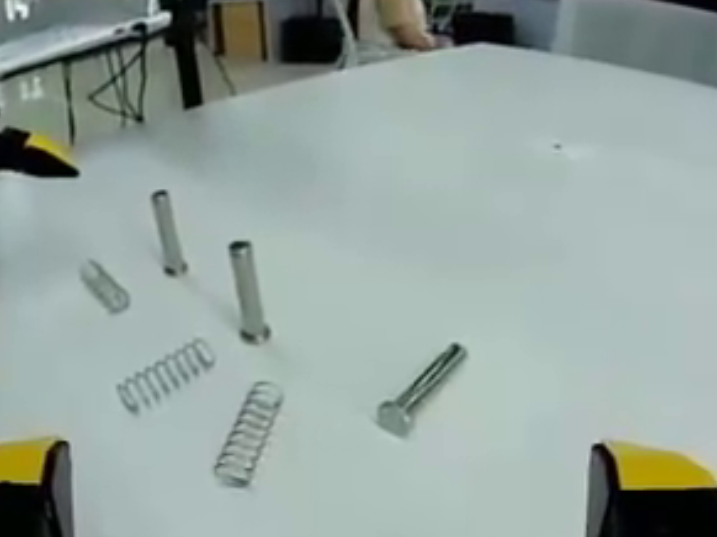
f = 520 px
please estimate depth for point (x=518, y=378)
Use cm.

The z-distance from the camera to point (x=518, y=378) is 24.8cm.

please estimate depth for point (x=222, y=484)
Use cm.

The z-distance from the camera to point (x=222, y=484) is 20.0cm.

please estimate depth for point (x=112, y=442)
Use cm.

The z-distance from the camera to point (x=112, y=442) is 21.6cm.

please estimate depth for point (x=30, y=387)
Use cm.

The z-distance from the camera to point (x=30, y=387) is 24.2cm.

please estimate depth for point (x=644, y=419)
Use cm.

The z-distance from the camera to point (x=644, y=419) is 21.5cm.

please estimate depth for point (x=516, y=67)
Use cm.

The z-distance from the camera to point (x=516, y=67) is 93.6cm.

